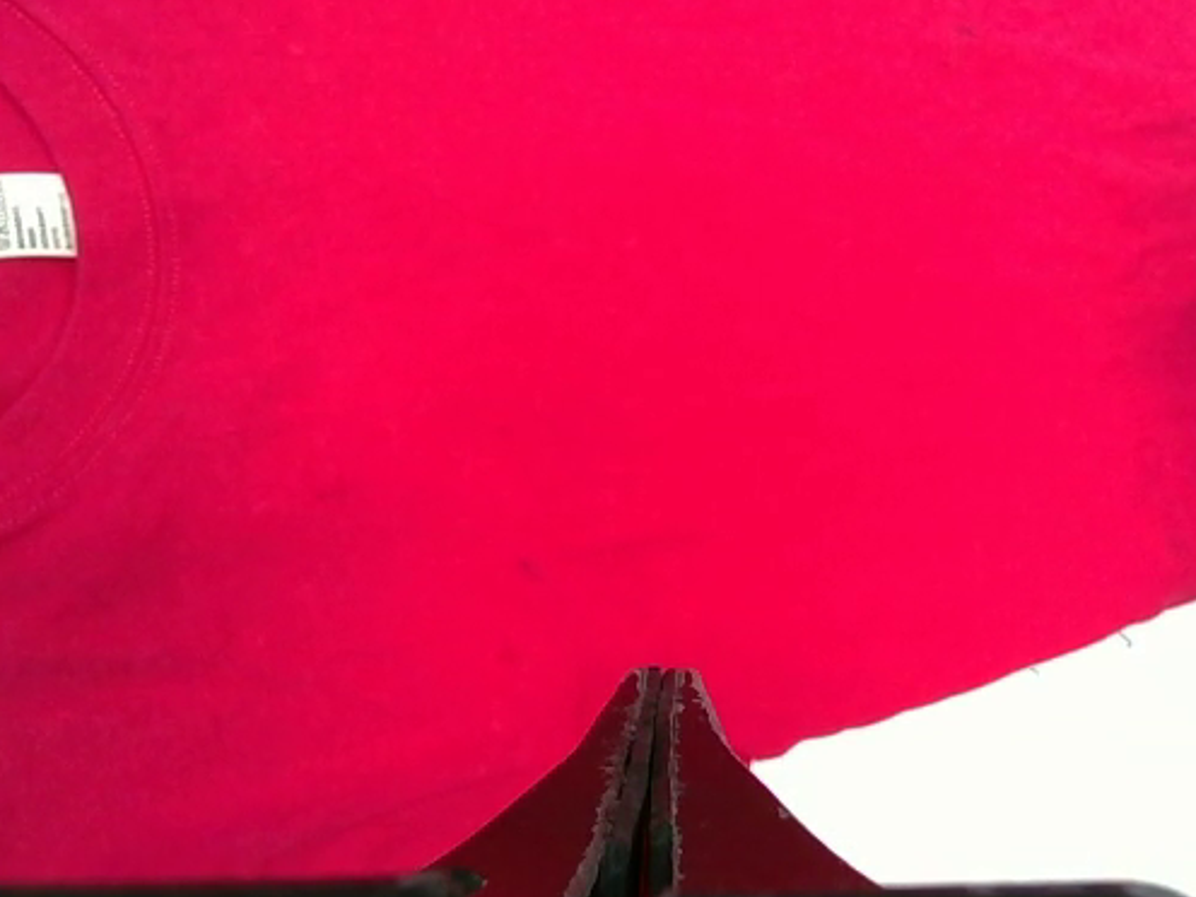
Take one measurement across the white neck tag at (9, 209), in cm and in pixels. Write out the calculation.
Actual span ≈ 2.3 cm
Edges: (7, 175), (13, 257)
Span in pixels = √((13 − 7)² + (257 − 175)²) = 82 px
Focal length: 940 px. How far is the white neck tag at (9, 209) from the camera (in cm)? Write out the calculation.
Distance = focal length × actual span / span in pixels = 940 × 2.3 / 82 = 26.4 cm
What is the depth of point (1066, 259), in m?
0.402
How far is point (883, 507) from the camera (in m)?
0.355
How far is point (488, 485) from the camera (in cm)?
29.9
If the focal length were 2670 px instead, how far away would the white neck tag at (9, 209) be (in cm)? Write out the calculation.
Distance = focal length × actual span / span in pixels = 2670 × 2.3 / 82 = 74.9 cm
